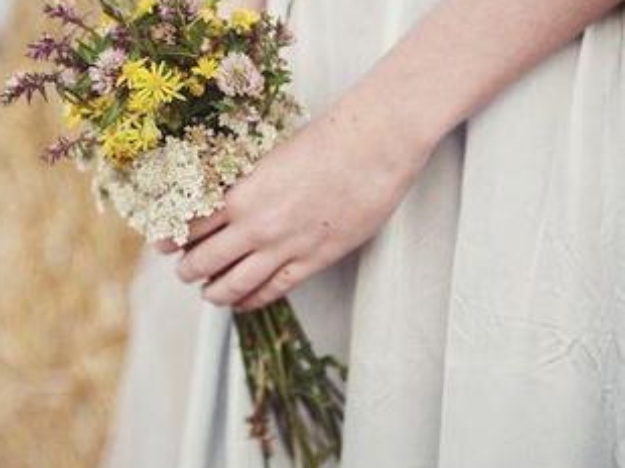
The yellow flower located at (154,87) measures 3.0 centimeters across.
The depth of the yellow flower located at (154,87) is 92.8 centimeters.
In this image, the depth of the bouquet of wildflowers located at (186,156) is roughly 95.8 centimeters.
